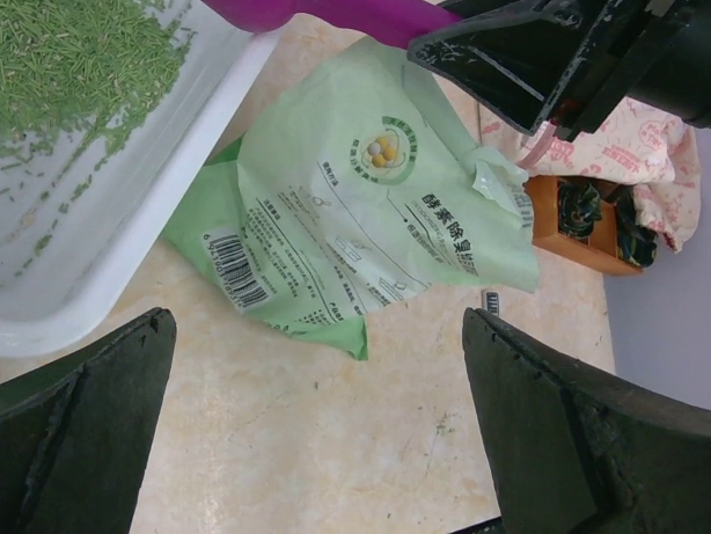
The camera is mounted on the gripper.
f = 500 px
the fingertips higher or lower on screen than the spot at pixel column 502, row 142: Lower
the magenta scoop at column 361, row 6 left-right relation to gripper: Right
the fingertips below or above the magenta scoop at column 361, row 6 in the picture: Below
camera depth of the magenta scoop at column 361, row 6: 270 mm
